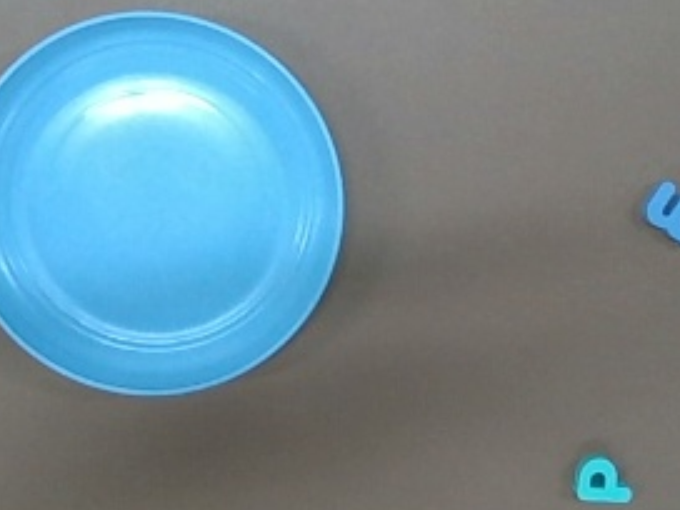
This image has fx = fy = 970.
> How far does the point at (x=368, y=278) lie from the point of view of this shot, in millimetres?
530
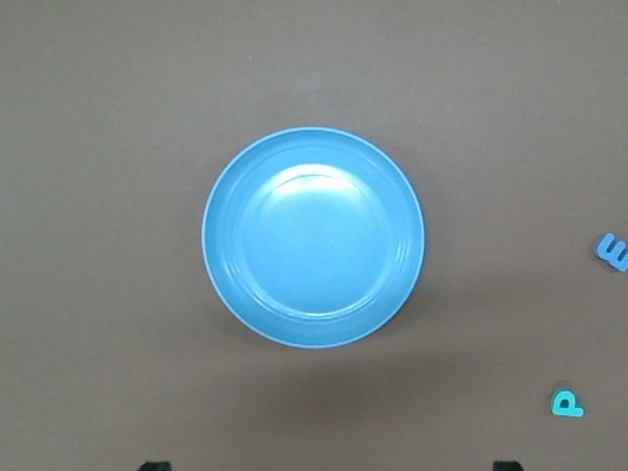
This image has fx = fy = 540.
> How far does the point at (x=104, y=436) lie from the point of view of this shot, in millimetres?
538
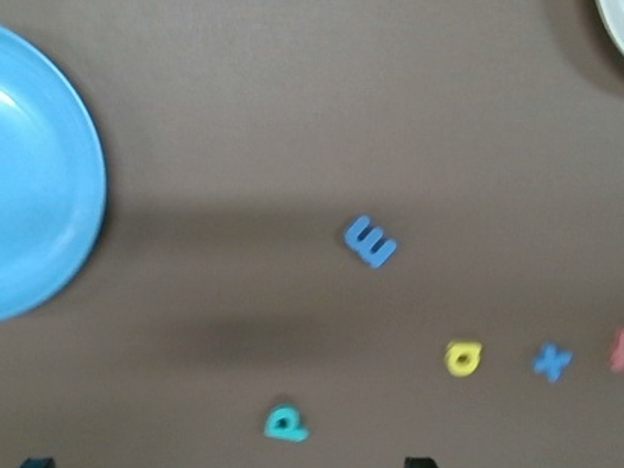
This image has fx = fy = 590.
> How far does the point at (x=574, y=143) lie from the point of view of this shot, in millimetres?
447
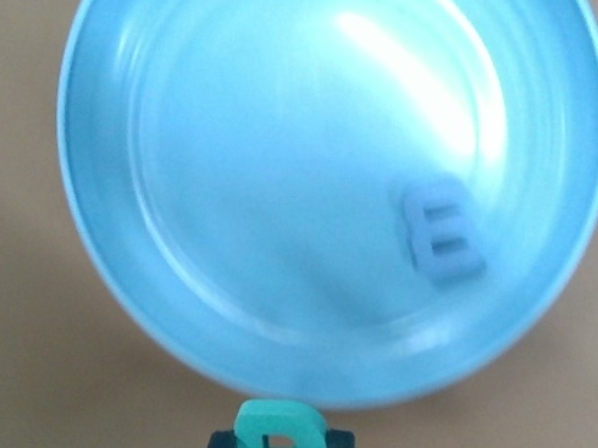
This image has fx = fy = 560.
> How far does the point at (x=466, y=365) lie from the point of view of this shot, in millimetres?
204
